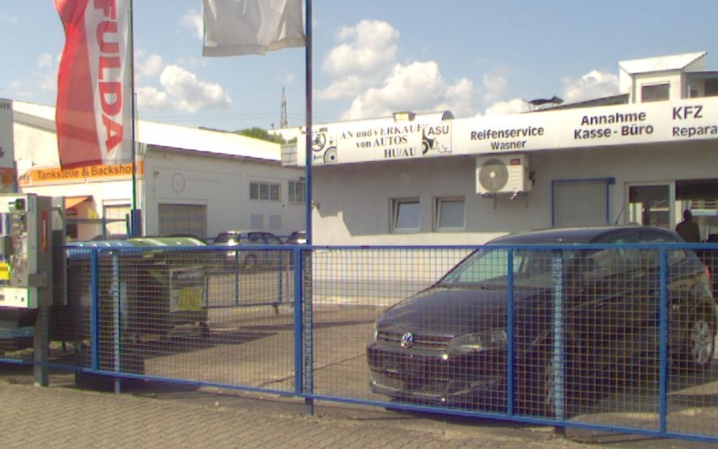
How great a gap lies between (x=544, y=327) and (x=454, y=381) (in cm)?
100

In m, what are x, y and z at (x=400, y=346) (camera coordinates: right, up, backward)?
(0.31, -0.90, -6.28)

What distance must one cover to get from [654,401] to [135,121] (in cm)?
924

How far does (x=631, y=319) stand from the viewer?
497cm

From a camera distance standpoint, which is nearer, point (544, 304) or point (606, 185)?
point (544, 304)

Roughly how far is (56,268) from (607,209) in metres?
9.81

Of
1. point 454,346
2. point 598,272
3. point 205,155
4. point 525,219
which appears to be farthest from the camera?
point 205,155

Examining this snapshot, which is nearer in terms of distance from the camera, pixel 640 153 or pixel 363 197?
pixel 640 153

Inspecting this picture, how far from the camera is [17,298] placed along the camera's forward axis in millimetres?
7529

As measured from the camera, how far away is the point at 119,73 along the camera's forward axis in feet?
42.6

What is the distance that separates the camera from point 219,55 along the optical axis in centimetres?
583

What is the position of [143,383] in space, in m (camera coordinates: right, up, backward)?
(-2.15, -1.53, -8.04)

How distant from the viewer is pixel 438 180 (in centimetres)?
1599

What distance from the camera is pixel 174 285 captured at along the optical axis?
11.2 metres

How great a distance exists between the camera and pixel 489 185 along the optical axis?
14832 mm

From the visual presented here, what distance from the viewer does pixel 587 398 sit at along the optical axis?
7212mm

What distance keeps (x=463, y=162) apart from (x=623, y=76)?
67.6 meters

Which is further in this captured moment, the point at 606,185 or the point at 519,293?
the point at 606,185

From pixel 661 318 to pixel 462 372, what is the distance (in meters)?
1.38

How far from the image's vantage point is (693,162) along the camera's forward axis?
13.7 m

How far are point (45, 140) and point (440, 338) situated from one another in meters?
29.9

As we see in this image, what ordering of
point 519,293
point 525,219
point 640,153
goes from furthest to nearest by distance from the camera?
point 525,219 → point 640,153 → point 519,293

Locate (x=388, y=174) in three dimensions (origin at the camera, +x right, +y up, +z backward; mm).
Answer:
(584, 970, -16502)
